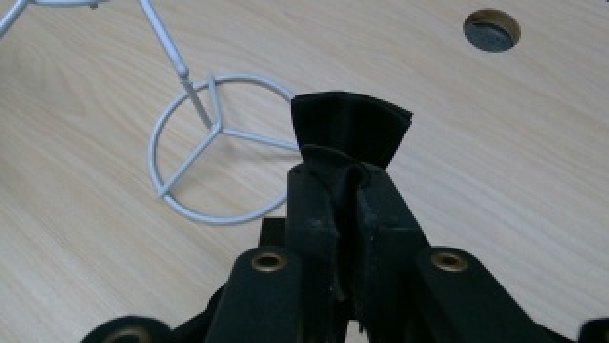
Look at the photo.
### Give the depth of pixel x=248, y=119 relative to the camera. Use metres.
Approximately 0.361 m

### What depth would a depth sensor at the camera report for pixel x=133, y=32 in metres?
Approximately 0.408 m

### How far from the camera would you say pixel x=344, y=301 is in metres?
Approximately 0.100 m

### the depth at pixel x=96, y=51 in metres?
Approximately 0.402 m

